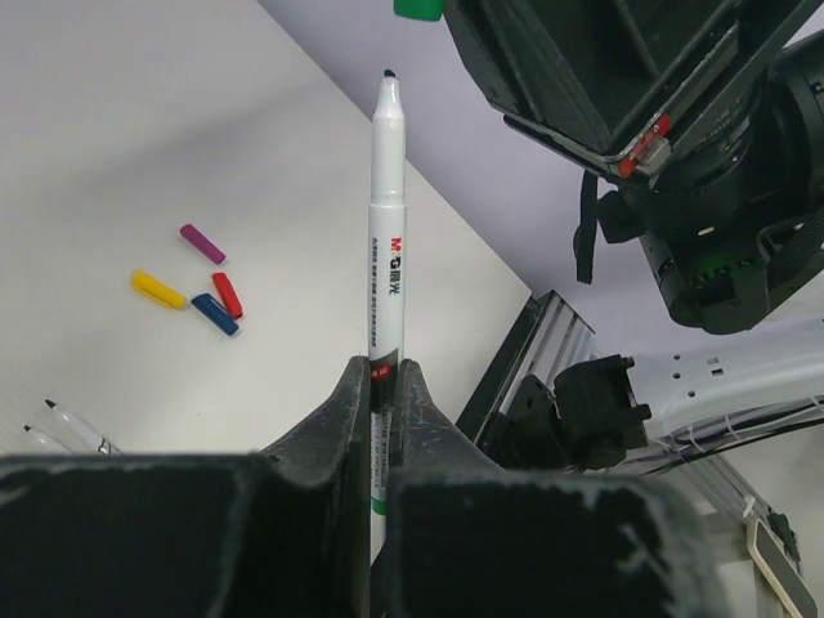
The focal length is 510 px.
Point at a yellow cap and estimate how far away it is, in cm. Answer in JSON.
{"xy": [144, 282], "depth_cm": 37.8}
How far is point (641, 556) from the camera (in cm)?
3.0
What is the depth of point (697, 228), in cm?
23.5
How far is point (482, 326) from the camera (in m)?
0.614
